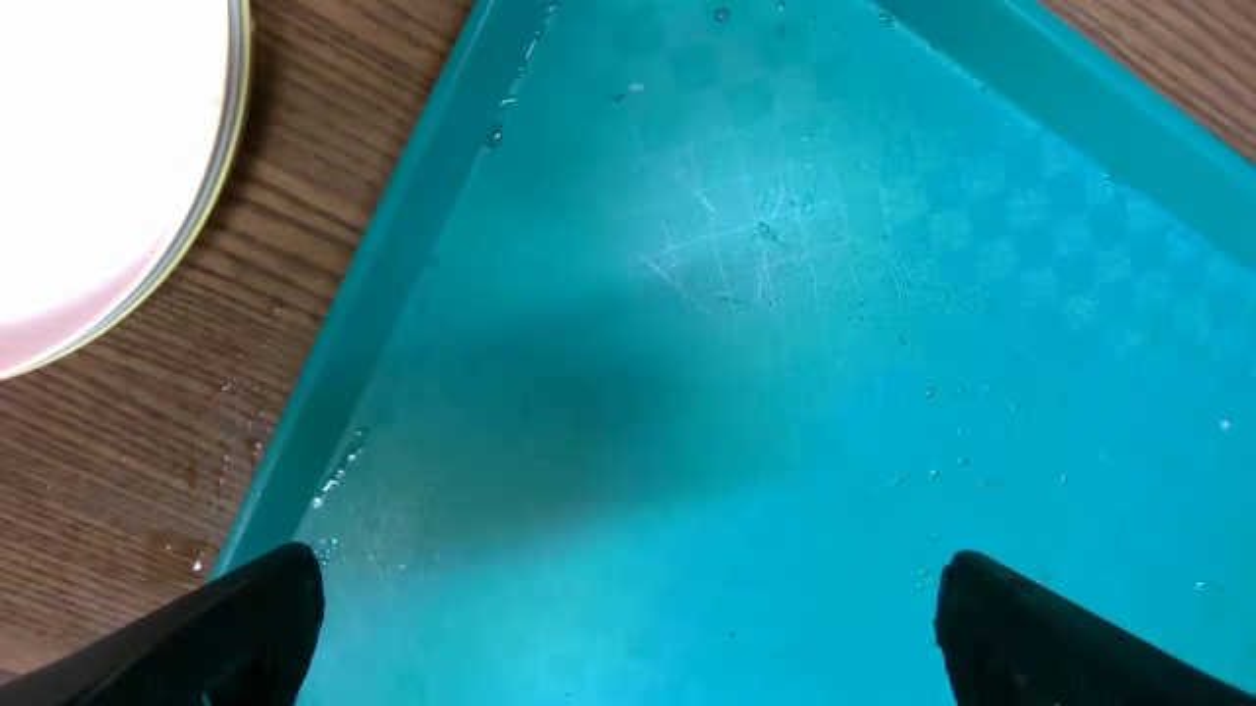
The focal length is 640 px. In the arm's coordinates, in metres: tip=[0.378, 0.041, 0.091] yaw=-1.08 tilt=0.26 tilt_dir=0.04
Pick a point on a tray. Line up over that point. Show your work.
Tray: at (791, 330)
Where the gripper would land: (591, 396)
Offset right in the picture ≈ 0.060 m
Offset up in the picture ≈ 0.019 m
Picture right, in the arm's axes = (cos(yaw), sin(yaw)) = (cos(-1.08), sin(-1.08)) = (0.471, -0.882)
Picture up, in the arm's axes = (-sin(yaw), cos(yaw)) = (0.882, 0.471)
Move = offset right × picture right + offset up × picture up = 0.060 × (0.471, -0.882) + 0.019 × (0.882, 0.471) = (0.045, -0.044) m
Goal = tip + move = (0.378, 0.041) + (0.045, -0.044) = (0.423, -0.003) m
Length of the move = √(0.045² + (-0.044)²) = 0.063 m
Lined up to begin with (within 0.02 m)? 0.063 ≥ 0.02, so no
